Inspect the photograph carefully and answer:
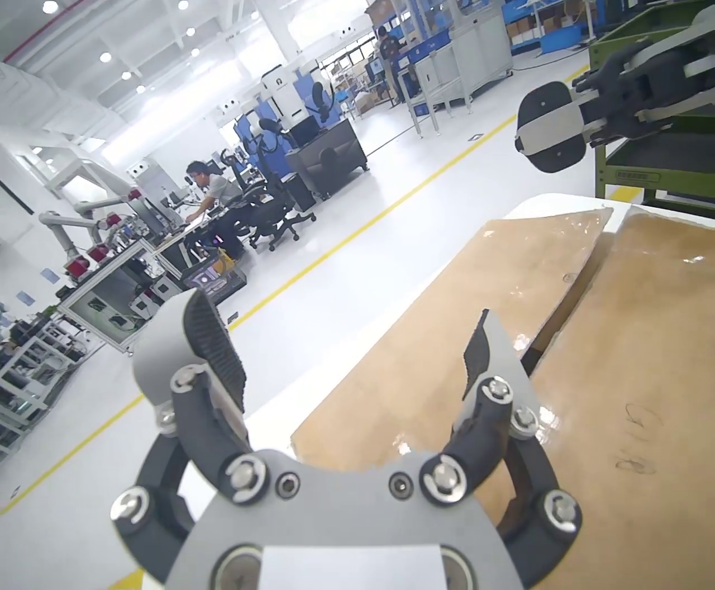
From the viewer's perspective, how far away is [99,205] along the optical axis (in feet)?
9.472

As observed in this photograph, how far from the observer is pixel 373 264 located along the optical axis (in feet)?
6.188

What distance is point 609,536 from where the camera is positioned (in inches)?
4.18

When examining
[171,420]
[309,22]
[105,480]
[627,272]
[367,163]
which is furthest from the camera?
[309,22]

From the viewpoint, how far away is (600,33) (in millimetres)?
3089

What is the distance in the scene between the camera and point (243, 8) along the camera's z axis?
5229 mm

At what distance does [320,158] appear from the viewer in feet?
10.871

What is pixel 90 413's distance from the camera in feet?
7.888

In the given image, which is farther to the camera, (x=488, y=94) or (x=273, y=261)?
(x=488, y=94)

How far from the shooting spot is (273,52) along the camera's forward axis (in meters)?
5.837

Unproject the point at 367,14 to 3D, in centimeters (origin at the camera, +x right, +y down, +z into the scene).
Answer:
(44.9, -634.1, 556.4)

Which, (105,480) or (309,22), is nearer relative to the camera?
(105,480)

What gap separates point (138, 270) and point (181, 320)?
3989 mm

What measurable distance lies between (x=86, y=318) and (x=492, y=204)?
3985mm

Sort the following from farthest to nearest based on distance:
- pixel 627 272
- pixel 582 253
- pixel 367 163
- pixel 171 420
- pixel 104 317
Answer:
pixel 367 163, pixel 104 317, pixel 582 253, pixel 627 272, pixel 171 420

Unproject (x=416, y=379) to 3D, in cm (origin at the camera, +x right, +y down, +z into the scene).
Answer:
(5.6, 6.5, 21.5)

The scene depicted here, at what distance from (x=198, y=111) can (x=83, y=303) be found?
216.25 inches

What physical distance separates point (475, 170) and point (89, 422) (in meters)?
4.059

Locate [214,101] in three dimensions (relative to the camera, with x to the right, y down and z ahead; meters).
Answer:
(-3.091, -4.569, 5.951)

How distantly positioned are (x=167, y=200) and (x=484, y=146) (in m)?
6.466

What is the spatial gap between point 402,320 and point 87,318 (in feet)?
12.414

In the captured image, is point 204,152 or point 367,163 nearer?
point 367,163

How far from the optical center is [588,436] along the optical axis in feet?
0.452
